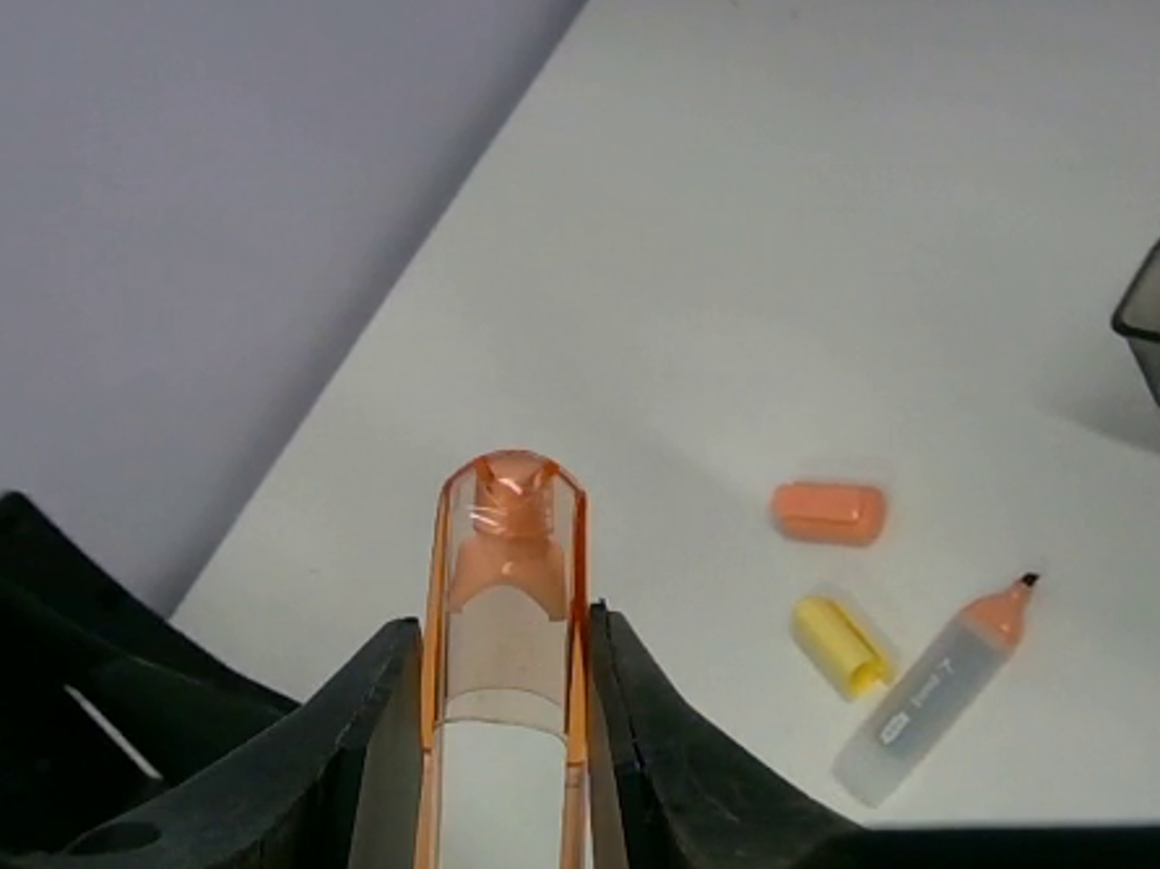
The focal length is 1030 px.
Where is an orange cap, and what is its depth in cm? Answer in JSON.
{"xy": [812, 511], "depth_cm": 42.9}
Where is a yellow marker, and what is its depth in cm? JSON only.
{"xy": [830, 633], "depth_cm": 40.0}
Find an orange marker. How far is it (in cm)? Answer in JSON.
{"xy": [974, 646], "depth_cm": 37.2}
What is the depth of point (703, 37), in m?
0.61
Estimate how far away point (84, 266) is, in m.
0.60
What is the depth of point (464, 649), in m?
0.14
